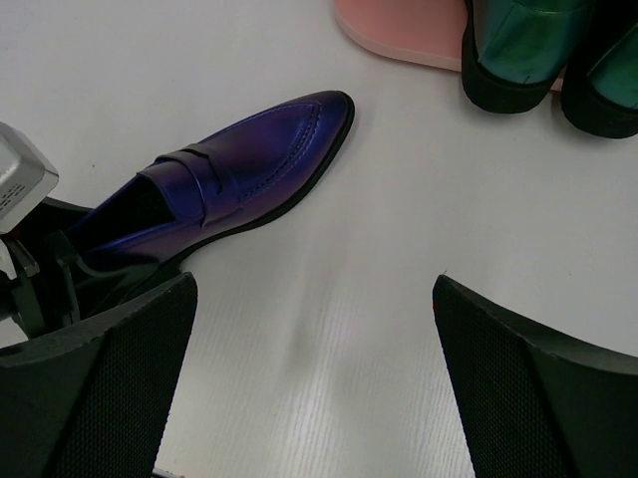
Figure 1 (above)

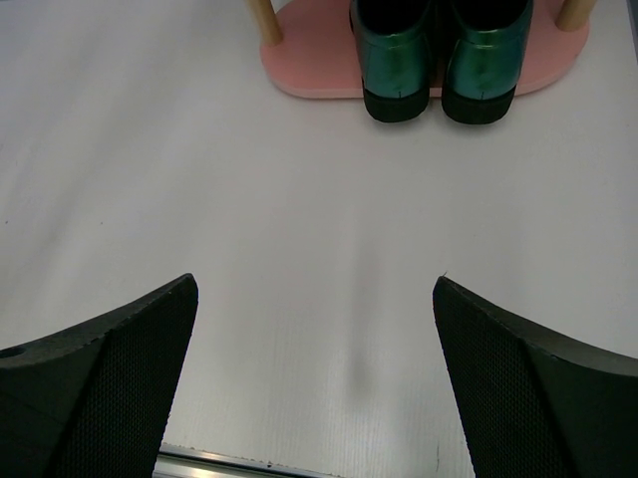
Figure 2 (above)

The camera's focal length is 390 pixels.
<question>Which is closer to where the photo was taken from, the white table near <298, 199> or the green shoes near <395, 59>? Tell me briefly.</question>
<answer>The green shoes, it seems.</answer>
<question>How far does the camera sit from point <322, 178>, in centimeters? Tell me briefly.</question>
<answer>Approximately 46.3 centimeters.</answer>
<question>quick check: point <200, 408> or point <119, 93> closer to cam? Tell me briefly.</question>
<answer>The closer one is point <200, 408>.</answer>
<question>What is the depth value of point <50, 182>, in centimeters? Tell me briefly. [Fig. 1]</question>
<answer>I'd estimate 18.9 centimeters.</answer>
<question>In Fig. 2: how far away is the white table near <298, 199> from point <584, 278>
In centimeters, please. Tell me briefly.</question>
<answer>Roughly 30.5 centimeters in a straight line.</answer>
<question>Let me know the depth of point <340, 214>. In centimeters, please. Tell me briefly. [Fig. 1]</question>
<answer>It's about 35.9 centimeters away.</answer>
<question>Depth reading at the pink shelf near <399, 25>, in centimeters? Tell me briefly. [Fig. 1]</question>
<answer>The pink shelf near <399, 25> sits about 38.2 centimeters away.</answer>
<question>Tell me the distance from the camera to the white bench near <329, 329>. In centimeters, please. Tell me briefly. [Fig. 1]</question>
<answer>I'd estimate 33.3 centimeters.</answer>
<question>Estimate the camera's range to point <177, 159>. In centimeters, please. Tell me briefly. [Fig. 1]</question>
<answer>It's 30.1 centimeters away.</answer>
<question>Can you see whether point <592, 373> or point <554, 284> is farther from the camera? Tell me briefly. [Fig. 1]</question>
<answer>That's point <554, 284>.</answer>
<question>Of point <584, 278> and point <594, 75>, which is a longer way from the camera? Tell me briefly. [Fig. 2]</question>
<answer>Point <594, 75> is further.</answer>
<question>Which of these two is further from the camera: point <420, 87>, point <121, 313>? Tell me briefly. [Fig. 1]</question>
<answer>I'd go with point <420, 87>.</answer>
